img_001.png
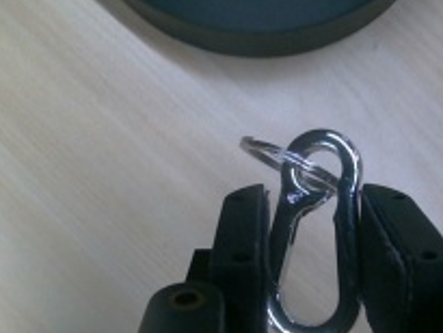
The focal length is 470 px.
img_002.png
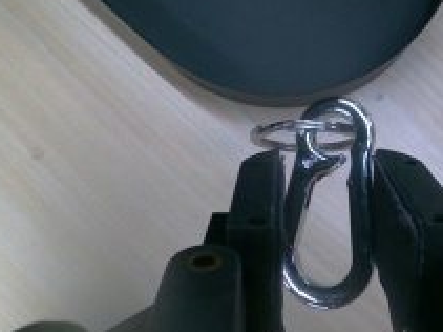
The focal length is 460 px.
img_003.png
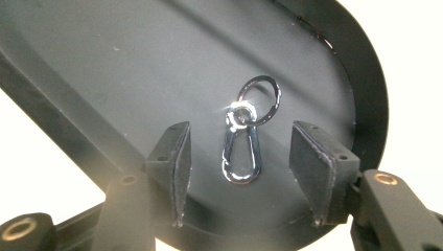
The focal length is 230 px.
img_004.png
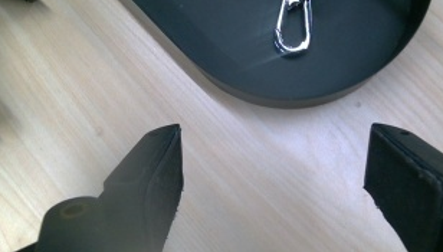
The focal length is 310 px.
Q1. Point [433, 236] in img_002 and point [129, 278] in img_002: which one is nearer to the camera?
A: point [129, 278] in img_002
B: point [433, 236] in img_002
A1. B

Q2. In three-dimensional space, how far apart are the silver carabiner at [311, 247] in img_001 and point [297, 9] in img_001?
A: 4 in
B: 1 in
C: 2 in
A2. A

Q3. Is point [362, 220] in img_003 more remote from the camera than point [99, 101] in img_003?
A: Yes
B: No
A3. B

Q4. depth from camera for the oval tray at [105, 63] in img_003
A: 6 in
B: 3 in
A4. A

